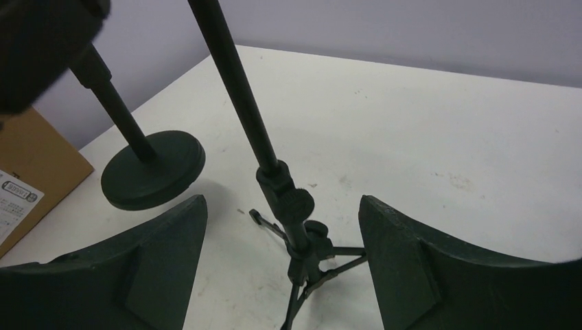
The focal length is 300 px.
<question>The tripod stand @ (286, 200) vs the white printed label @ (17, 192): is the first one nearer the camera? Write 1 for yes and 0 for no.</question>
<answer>1</answer>
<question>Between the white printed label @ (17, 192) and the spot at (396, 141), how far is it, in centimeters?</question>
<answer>I get 51.4 cm.</answer>
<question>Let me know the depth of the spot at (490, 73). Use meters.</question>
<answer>0.429 m, roughly.</answer>
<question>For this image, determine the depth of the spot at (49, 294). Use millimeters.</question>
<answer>It's roughly 51 mm from the lens.</answer>
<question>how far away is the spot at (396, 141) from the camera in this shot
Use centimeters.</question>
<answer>Its depth is about 38.0 cm.</answer>
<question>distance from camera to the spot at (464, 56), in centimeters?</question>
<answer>Somewhere near 43.5 cm.</answer>
